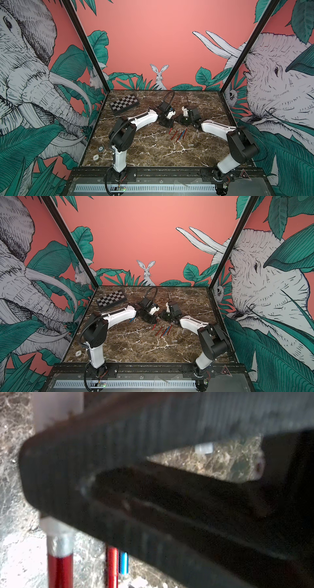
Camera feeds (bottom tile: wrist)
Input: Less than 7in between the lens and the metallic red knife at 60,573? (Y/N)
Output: Y
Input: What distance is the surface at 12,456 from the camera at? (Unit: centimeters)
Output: About 13.5cm.
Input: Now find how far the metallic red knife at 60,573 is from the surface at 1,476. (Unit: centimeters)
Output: roughly 8.5cm
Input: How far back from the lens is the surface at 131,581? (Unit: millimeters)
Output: About 214mm.
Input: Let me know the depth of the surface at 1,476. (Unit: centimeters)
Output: Estimated at 13.3cm.
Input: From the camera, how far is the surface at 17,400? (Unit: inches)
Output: I'd say 5.3in.
